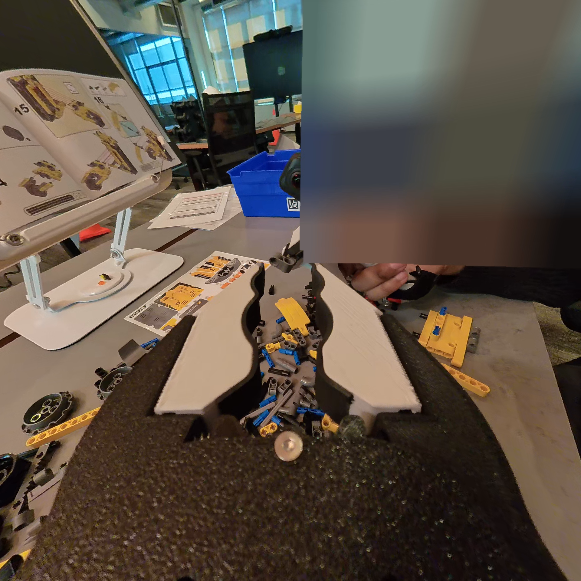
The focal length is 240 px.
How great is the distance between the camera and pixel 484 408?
0.656ft

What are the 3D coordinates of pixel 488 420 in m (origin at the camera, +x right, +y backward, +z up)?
(0.157, -0.194, -0.103)

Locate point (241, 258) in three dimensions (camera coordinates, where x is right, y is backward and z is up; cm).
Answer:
(-8.7, -43.1, 5.6)

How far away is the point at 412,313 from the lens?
28.9cm

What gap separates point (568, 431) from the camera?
0.18m

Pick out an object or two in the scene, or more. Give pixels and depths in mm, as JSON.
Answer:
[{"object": "blue bin", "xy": [264, 185], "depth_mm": 510}, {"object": "open instruction booklet", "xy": [78, 141], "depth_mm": 283}, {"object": "yellow sub-assembly", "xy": [446, 336], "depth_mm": 250}, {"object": "sticker sheet", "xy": [195, 292], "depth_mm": 368}]

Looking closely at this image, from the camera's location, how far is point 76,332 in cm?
31.9

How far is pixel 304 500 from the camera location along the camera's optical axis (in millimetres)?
44

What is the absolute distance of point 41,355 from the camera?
0.980 ft

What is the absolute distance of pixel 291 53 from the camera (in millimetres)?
4713

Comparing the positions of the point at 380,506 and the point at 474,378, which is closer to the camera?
the point at 380,506

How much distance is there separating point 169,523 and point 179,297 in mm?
352

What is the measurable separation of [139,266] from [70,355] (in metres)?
0.19

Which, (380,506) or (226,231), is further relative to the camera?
(226,231)

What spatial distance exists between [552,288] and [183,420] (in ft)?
1.24

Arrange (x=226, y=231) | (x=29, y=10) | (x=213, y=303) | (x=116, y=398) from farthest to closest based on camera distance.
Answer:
(x=226, y=231) → (x=29, y=10) → (x=213, y=303) → (x=116, y=398)

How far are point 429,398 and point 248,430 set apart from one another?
0.18m

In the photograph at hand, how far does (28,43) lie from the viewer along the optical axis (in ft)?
0.87
